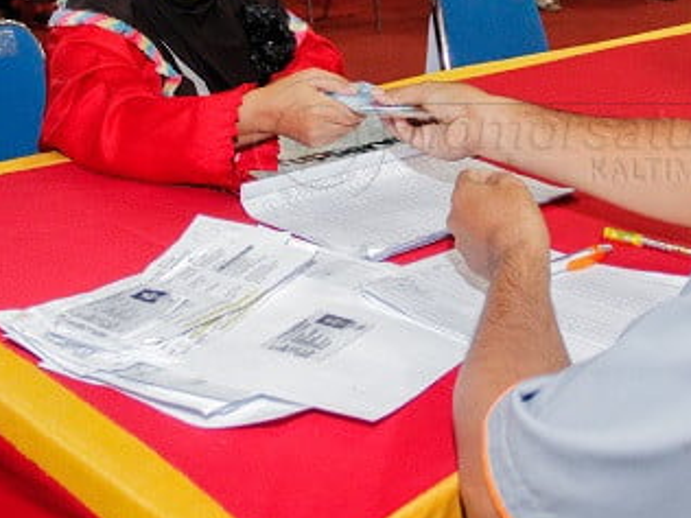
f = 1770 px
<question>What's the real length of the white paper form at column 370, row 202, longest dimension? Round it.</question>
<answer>0.3 metres.</answer>
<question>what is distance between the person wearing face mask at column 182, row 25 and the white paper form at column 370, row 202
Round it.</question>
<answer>0.4 metres.</answer>
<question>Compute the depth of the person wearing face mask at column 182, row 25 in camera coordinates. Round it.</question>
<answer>2.0 metres.</answer>
